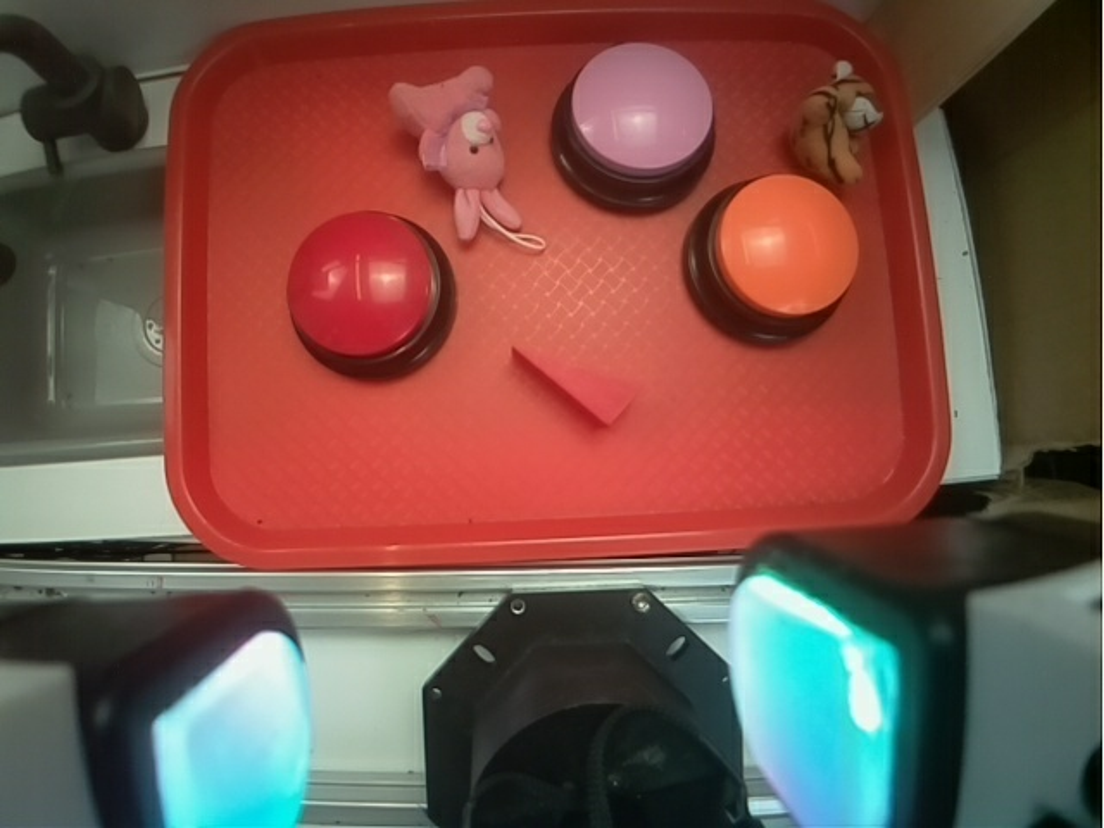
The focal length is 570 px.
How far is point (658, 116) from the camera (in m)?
0.276
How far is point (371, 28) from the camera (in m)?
0.299
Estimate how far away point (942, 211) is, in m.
0.323
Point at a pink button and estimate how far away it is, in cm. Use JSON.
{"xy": [640, 112], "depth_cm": 27.6}
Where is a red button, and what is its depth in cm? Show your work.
Pixel: (364, 287)
Edges: (287, 294), (454, 294)
Size in the image = 454 - 287 = 167 px
Real size ≈ 8.3 cm
Distance from the camera = focal length · real size / size in the image = 570 · 8.3 / 167 = 28.3 cm
